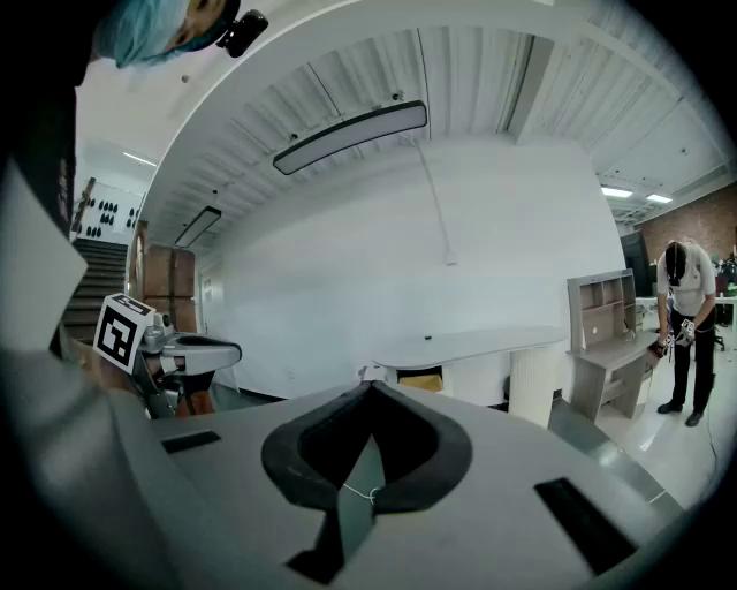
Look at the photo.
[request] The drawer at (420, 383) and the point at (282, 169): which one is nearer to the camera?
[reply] drawer at (420, 383)
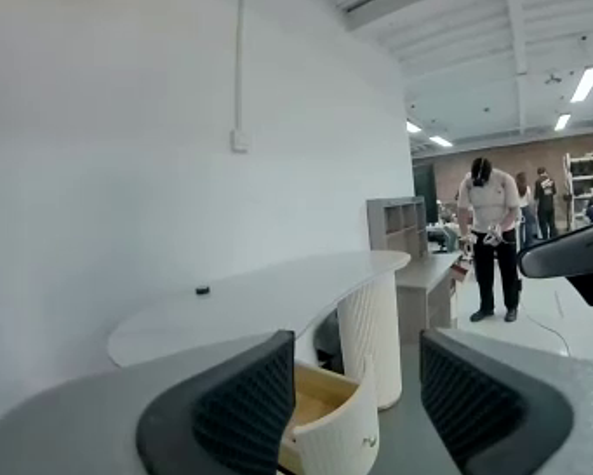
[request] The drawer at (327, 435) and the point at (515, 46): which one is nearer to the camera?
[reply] drawer at (327, 435)
